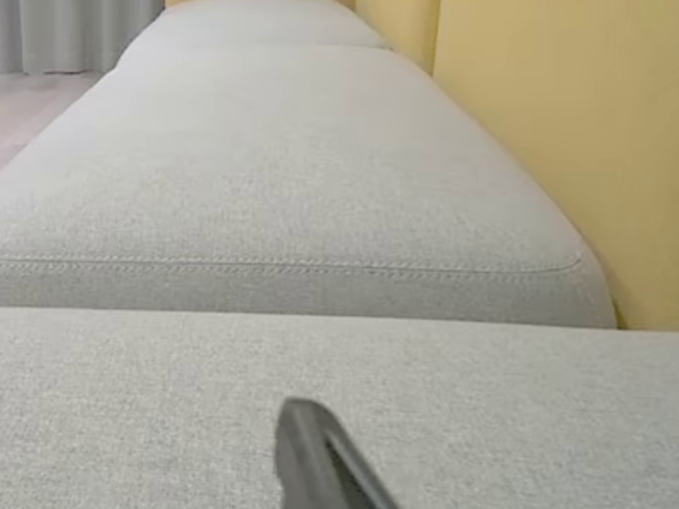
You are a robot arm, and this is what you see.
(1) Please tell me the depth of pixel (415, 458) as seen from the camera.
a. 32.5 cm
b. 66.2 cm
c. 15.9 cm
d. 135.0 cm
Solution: a. 32.5 cm
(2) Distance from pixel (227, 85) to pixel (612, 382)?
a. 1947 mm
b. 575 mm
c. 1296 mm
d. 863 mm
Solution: d. 863 mm
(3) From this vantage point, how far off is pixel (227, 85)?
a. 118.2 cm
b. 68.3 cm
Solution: a. 118.2 cm
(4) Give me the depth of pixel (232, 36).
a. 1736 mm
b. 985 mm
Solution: a. 1736 mm
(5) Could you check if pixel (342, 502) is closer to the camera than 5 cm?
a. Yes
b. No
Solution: b. No
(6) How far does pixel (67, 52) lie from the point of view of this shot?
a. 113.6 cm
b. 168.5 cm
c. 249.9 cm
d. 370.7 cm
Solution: d. 370.7 cm
